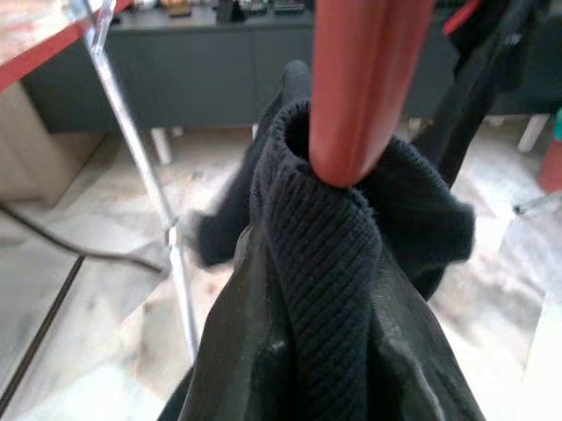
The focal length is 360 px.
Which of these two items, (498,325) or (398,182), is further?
(498,325)

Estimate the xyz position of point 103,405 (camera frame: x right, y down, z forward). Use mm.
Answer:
(-370, 402, 714)

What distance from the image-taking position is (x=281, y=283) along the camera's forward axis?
0.061 m

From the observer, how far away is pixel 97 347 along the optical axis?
80.2 cm

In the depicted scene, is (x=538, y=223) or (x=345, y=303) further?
(x=538, y=223)

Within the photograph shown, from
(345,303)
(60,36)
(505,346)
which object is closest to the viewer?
(345,303)

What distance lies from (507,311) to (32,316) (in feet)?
3.742

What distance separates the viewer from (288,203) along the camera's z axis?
0.058 m

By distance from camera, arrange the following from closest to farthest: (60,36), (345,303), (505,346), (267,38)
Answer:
(345,303) → (60,36) → (505,346) → (267,38)

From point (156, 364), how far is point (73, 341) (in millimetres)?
218

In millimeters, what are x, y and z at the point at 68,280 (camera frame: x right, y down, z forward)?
(-500, 165, 810)

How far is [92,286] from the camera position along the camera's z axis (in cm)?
92.4

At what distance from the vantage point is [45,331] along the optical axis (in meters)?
0.733

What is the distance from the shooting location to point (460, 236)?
9.1 cm

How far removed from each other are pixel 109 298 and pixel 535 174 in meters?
1.345

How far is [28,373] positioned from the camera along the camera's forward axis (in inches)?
30.13

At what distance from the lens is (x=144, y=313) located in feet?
2.824

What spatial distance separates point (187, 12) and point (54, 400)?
103.8cm

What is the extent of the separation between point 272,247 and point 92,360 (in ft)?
2.958

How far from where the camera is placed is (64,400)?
72.4 cm

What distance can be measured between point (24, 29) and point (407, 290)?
0.587 m

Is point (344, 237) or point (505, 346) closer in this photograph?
point (344, 237)

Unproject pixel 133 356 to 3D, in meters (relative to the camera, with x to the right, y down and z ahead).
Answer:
(-0.339, 0.331, 0.784)
